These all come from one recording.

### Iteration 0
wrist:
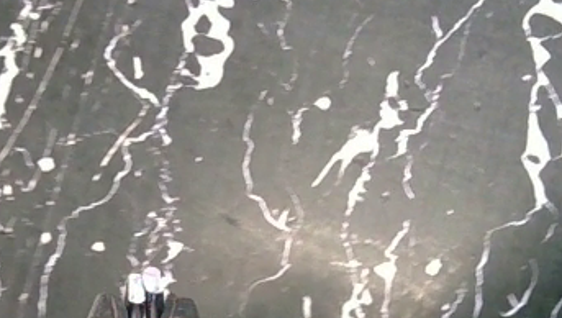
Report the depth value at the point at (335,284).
about 12.9 inches
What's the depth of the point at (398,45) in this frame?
about 13.7 inches
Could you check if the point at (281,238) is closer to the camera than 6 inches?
no
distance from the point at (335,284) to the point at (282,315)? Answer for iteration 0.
about 1.1 inches
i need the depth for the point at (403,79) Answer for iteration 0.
about 13.6 inches

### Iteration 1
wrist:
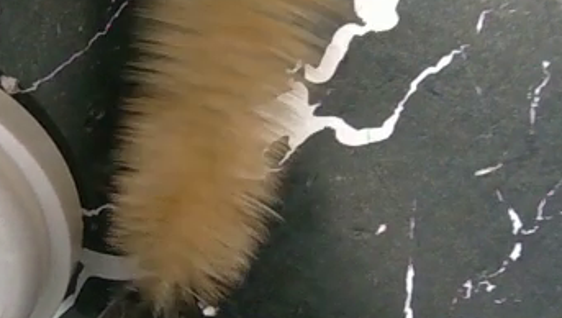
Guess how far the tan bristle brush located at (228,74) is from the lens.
about 4.8 inches
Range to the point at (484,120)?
about 5.2 inches
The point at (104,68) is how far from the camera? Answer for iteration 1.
about 4.9 inches
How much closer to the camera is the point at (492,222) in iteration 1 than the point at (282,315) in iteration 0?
7.2 inches
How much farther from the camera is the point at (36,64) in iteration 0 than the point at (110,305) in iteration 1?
8.5 inches
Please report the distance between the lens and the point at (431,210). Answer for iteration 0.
about 13.1 inches
